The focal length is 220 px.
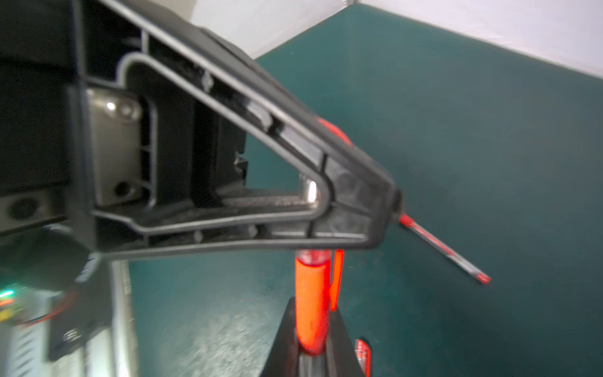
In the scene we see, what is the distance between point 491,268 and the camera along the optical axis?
23.0 cm

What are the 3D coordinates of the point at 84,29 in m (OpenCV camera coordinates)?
(-0.049, -0.033, 0.051)

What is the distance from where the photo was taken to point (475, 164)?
0.970 feet

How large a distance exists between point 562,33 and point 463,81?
0.489 feet

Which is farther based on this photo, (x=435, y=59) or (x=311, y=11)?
(x=311, y=11)

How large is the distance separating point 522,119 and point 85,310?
0.64 meters

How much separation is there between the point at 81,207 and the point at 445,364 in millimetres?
274

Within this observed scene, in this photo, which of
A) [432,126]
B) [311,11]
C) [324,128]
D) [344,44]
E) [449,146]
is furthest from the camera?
[311,11]

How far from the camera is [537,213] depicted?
24.9 cm

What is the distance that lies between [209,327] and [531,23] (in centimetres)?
65.1

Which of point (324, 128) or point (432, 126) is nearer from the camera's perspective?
point (324, 128)

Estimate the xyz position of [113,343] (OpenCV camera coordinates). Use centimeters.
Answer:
(-21.6, 16.5, 26.3)

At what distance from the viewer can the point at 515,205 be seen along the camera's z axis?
0.844 ft

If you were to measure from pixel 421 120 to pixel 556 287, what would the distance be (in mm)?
248

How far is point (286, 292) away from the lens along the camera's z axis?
0.26 meters

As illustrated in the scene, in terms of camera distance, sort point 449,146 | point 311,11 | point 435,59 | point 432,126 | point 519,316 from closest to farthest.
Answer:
1. point 519,316
2. point 449,146
3. point 432,126
4. point 435,59
5. point 311,11

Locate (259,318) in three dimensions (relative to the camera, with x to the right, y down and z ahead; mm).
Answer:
(-46, 134, 247)

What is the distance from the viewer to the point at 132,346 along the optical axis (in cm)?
25.8

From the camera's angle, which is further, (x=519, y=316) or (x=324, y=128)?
(x=519, y=316)

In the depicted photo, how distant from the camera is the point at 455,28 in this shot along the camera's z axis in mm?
462

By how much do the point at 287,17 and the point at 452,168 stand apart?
553mm

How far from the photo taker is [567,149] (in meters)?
0.28

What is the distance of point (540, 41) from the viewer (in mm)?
365
